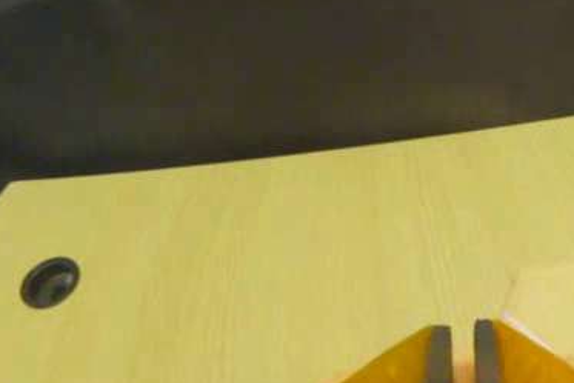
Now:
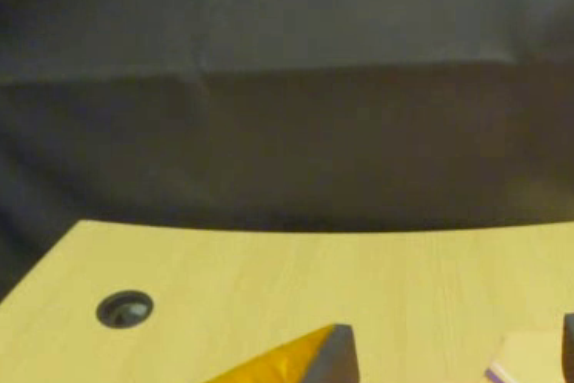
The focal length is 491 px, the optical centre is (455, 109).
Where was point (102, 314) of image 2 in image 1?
[30, 290]
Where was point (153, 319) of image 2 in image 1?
[83, 288]
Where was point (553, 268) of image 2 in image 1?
[563, 177]
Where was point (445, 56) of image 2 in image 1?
out of view
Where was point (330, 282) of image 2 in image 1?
[287, 218]
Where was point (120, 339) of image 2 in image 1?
[51, 320]
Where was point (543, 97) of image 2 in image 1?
out of view
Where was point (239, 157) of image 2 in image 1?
[166, 77]
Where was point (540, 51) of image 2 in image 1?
out of view
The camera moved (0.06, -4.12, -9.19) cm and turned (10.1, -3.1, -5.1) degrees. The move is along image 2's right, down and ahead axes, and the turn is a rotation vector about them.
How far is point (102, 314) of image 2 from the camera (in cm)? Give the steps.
Same point in image 1: (30, 290)
Lens distortion: too large to triangulate
Depth by eye ≈ 31.2 cm
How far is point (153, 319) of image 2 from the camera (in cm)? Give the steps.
Same point in image 1: (83, 288)
Lens distortion: too large to triangulate
Depth by eye ≈ 32.2 cm
